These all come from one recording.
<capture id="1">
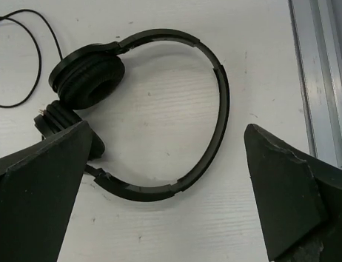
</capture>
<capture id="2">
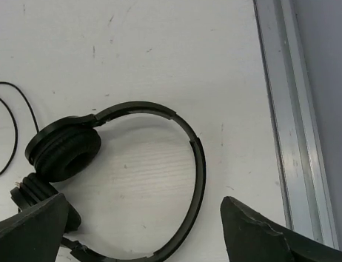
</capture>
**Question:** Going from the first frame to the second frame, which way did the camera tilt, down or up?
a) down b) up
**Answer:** b) up

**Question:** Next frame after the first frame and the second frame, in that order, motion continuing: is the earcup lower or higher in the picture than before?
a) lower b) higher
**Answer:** a) lower

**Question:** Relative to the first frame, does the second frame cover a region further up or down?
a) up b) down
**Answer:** a) up

